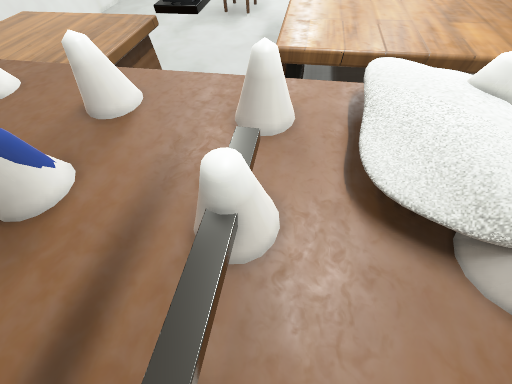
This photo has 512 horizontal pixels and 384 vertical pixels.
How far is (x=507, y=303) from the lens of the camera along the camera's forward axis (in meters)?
0.326

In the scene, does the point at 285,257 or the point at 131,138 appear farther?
the point at 131,138

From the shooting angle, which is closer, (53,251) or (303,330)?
(303,330)

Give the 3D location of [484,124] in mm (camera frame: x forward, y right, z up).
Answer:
(370, 405, 119)

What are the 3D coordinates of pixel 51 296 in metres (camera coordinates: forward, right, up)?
(0.367, -0.359, -0.184)

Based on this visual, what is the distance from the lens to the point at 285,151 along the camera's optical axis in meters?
0.540

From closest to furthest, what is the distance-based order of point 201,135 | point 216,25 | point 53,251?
point 53,251 → point 201,135 → point 216,25

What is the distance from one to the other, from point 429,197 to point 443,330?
0.205m

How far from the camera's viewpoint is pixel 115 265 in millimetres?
393

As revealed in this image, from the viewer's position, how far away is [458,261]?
14.74 inches

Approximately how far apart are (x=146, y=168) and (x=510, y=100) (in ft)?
2.666

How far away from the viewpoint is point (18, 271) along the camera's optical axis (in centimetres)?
39.4

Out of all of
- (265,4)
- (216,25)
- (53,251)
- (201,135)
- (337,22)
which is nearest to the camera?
(53,251)

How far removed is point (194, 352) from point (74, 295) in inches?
11.55

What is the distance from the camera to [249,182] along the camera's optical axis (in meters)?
0.302

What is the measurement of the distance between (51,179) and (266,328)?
550 millimetres

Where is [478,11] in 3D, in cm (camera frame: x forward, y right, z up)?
(89.9, 95.7, 77.6)

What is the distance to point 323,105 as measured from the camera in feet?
2.101

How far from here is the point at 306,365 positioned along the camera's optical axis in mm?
304

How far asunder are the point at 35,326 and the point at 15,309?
56 mm

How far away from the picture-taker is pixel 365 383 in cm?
29.1

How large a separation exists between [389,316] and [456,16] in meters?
1.252
